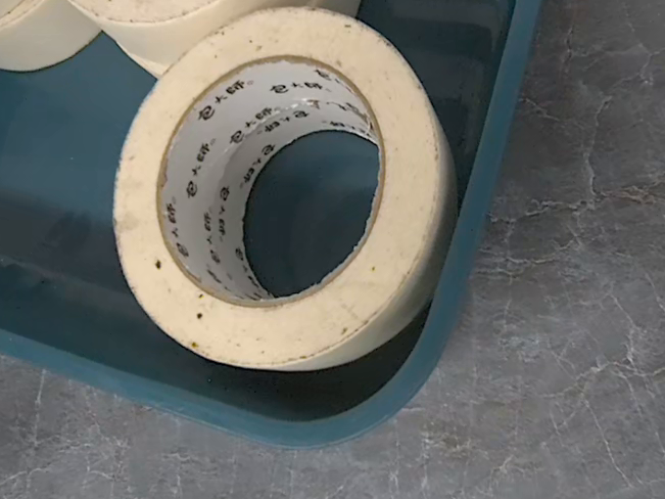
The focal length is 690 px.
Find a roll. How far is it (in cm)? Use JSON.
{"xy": [288, 76], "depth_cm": 24.7}
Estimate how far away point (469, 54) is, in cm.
29.7
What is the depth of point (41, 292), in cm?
33.0
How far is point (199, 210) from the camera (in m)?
0.263
